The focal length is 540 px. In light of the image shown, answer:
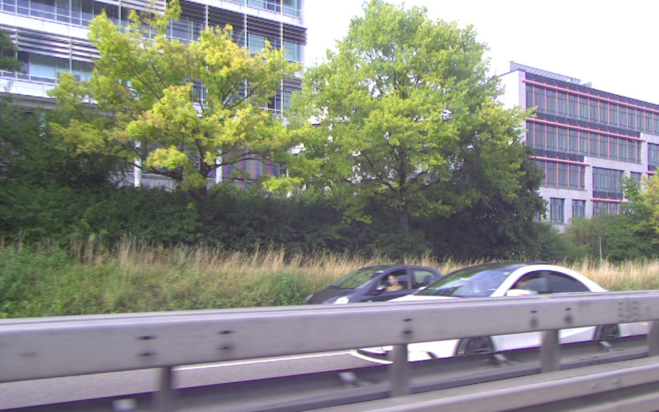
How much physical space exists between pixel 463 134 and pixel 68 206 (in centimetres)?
1763

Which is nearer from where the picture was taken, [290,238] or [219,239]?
[219,239]

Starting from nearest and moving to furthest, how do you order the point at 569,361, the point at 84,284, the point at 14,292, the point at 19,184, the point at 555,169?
the point at 569,361 < the point at 14,292 < the point at 84,284 < the point at 19,184 < the point at 555,169

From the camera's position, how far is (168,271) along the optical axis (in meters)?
15.9

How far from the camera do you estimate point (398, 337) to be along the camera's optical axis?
8.98 ft

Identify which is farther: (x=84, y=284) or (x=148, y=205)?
(x=148, y=205)

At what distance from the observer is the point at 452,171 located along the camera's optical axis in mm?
29699

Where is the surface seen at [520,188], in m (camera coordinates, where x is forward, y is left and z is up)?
(33.79, -11.74, 1.01)

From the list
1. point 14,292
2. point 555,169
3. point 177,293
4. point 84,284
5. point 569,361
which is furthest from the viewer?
point 555,169

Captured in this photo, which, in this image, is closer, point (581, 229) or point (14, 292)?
point (14, 292)

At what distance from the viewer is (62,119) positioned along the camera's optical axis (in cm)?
2351

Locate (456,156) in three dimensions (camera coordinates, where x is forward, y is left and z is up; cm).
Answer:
(2857, -658, 245)

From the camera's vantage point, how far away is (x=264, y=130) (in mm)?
20954

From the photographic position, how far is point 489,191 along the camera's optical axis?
106 feet

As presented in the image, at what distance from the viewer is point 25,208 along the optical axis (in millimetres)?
19278

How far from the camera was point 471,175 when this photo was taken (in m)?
31.3

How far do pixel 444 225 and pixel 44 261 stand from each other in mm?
23195

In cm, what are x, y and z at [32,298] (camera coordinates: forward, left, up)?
(1299, 726, -216)

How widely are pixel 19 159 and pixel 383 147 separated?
15731 mm

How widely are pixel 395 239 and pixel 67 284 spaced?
1658 cm

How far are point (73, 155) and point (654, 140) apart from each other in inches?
2530

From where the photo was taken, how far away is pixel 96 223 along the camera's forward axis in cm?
2023

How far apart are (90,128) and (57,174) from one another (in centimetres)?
454
